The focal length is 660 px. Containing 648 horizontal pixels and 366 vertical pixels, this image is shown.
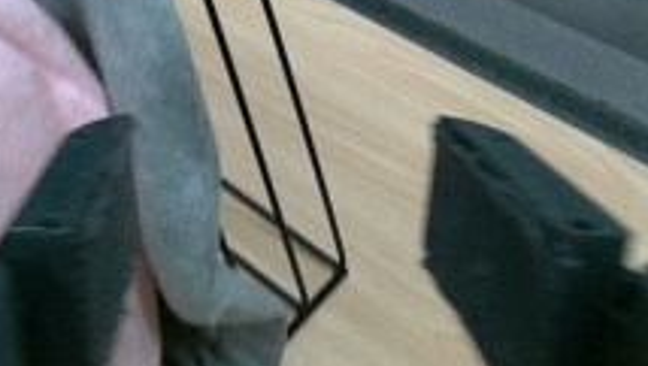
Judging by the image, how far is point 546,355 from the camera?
8.0 centimetres

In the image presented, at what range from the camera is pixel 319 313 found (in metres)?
0.32

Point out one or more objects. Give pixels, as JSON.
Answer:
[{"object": "wire rack", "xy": [252, 65]}]

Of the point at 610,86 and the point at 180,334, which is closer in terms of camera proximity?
the point at 180,334

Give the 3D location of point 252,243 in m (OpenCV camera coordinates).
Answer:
(-0.037, 0.031, 0.342)

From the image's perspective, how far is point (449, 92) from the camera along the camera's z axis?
0.44m

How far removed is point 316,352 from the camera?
312mm

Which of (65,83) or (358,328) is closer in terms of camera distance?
(65,83)

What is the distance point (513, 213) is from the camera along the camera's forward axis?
0.08m

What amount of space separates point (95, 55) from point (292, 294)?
0.564 feet

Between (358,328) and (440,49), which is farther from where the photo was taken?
(440,49)

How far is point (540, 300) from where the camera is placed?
0.08 meters

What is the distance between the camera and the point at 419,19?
1.48 meters

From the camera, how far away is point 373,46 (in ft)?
1.51

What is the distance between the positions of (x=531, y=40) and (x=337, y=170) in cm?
122.5

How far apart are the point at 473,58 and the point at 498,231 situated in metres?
1.39

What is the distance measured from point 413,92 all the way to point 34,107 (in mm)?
303

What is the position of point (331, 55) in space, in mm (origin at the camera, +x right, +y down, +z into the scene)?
(4, -86, 446)
